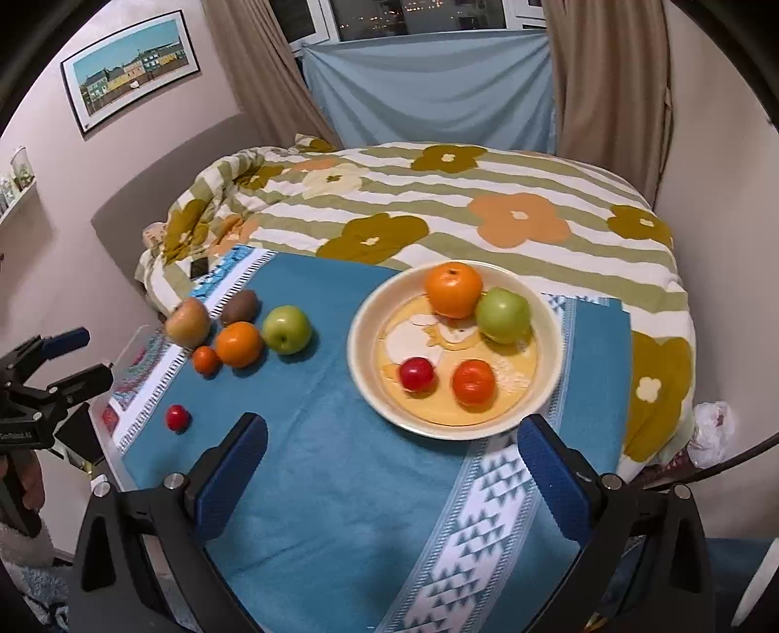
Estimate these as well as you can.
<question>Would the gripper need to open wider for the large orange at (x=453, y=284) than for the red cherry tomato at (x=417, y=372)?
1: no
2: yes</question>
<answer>2</answer>
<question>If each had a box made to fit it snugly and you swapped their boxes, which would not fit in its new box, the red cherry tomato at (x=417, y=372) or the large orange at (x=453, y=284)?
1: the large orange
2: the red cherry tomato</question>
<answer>1</answer>
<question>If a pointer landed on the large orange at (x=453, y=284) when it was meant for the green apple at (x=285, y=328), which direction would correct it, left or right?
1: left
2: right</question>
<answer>1</answer>
